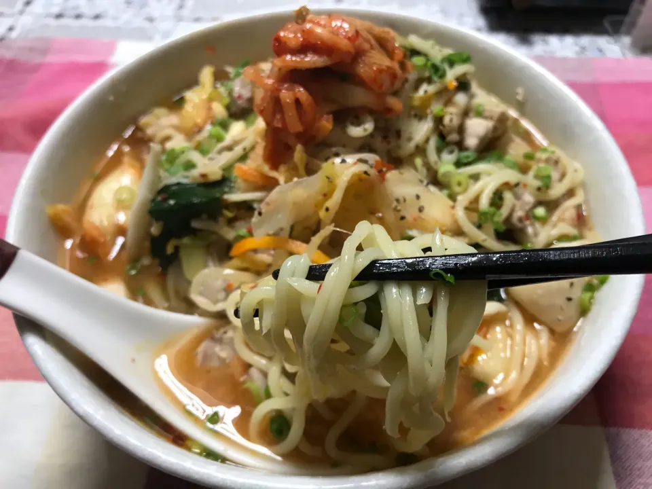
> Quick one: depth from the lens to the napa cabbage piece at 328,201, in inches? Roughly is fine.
9 inches
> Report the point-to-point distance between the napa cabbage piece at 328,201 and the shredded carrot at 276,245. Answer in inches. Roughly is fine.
1 inch
